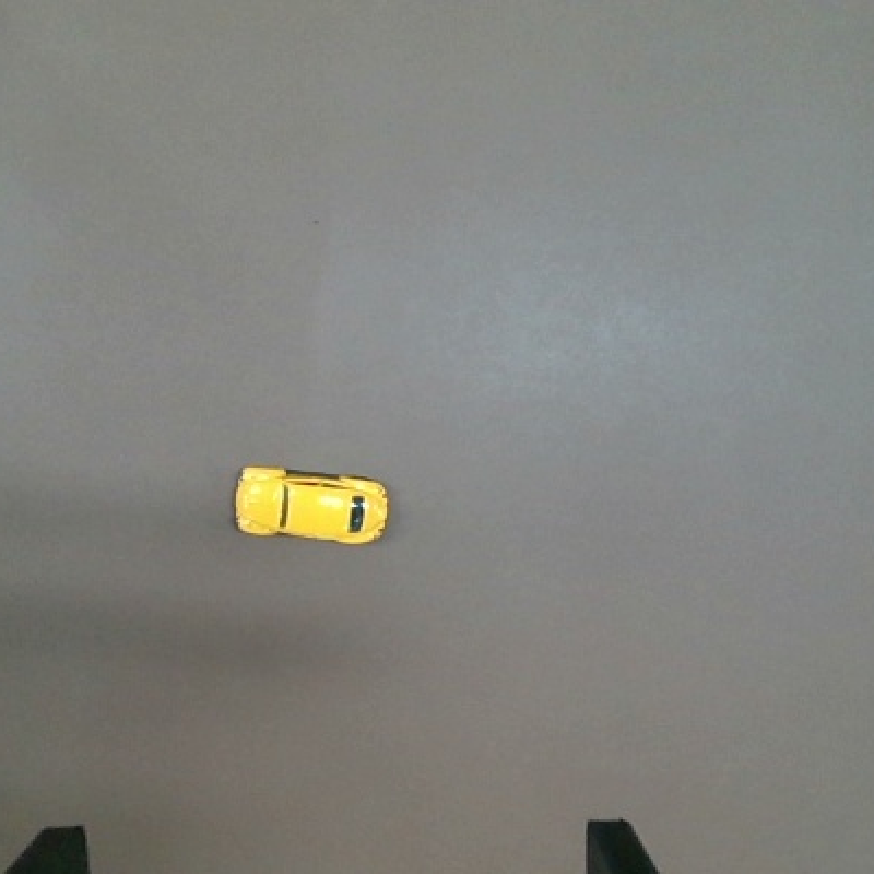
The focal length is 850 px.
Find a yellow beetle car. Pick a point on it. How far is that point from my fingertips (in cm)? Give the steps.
Where the fingertips would meet: at (340, 835), depth ≈ 16.4 cm
Yellow beetle car: at (339, 508), depth ≈ 57.4 cm
Forward = object depth − fingertip depth = 57.4 − 16.4 = 41.0 cm
Right of the fingertips ≈ -2.7 cm
Down from the fingertips ≈ -7.3 cm
Distance = √(forward² + right² + down²) = √(41.0² + (-2.7)² + (-7.3)²) = 41.7 cm
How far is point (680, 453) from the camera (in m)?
0.603
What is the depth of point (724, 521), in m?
0.609
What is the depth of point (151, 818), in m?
0.648
